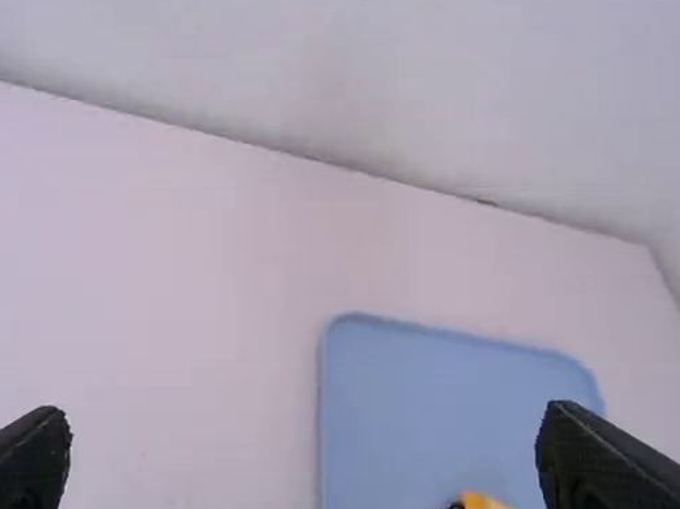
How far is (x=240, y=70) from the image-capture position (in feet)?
1.679

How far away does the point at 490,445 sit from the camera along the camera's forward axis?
455 millimetres

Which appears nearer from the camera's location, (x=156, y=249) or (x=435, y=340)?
(x=156, y=249)

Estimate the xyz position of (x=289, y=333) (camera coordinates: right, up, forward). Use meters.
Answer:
(-0.042, -0.065, 0.445)

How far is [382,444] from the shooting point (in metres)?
0.418

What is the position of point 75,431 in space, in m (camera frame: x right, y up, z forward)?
(-0.172, -0.116, 0.341)

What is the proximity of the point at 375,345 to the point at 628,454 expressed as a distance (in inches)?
15.61

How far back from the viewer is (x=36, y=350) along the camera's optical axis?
36.0cm

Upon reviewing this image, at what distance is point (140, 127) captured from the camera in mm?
517

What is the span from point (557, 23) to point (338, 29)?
0.195 metres

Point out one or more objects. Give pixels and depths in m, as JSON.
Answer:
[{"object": "blue tray", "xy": [438, 383], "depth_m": 0.470}]

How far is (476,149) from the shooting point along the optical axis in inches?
23.58

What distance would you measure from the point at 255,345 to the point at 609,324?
401 millimetres

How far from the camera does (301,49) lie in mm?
497

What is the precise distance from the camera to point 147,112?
1.793ft

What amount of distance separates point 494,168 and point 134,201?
1.294 feet

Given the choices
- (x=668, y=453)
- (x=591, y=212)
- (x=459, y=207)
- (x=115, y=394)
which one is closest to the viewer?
(x=115, y=394)

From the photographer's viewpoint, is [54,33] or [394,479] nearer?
[394,479]
